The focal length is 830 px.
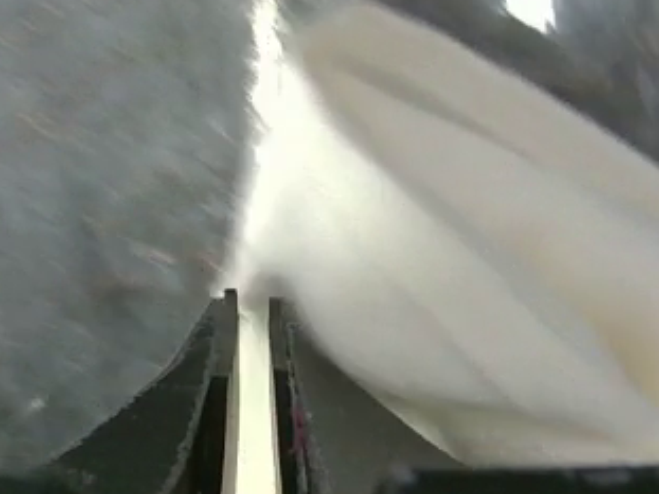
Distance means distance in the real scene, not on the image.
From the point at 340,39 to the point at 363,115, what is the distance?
0.043 ft

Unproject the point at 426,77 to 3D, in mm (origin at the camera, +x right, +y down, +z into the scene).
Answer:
(15, -26, 128)

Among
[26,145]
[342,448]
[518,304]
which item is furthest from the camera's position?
[26,145]

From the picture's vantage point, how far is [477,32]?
120 millimetres

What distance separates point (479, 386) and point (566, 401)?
16 mm

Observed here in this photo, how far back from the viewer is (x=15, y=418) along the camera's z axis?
0.258 m

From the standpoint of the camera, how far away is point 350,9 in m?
0.130

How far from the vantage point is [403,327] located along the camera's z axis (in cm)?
15.5

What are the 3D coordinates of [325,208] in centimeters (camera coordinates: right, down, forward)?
(-0.1, -0.7, 15.4)

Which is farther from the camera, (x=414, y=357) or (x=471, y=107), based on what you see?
(x=414, y=357)

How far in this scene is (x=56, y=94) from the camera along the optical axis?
181mm

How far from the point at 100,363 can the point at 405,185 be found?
0.365 feet

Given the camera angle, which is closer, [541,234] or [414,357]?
[541,234]

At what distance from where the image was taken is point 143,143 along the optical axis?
0.171 meters

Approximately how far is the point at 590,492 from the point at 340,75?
0.357ft

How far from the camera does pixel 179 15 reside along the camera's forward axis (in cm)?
15.1

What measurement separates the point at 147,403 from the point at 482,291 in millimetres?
66

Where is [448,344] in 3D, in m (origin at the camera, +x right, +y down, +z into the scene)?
(0.021, 0.017, 0.150)

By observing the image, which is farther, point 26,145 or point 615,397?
point 26,145

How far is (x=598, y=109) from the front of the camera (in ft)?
0.377

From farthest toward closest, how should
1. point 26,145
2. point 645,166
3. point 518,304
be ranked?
1. point 26,145
2. point 518,304
3. point 645,166

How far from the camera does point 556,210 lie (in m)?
0.126

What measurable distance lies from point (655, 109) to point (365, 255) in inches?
2.38
